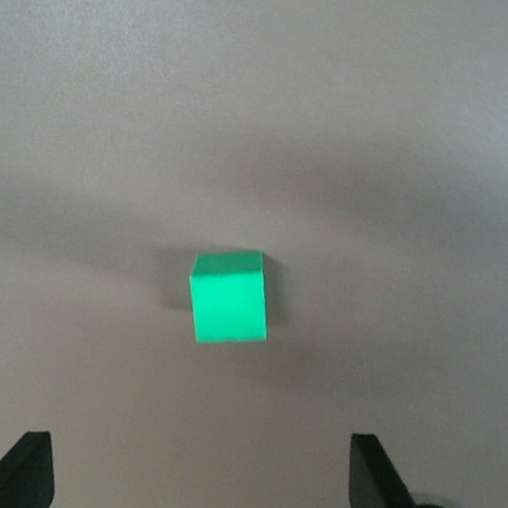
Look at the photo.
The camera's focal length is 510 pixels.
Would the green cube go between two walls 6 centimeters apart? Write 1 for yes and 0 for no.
1
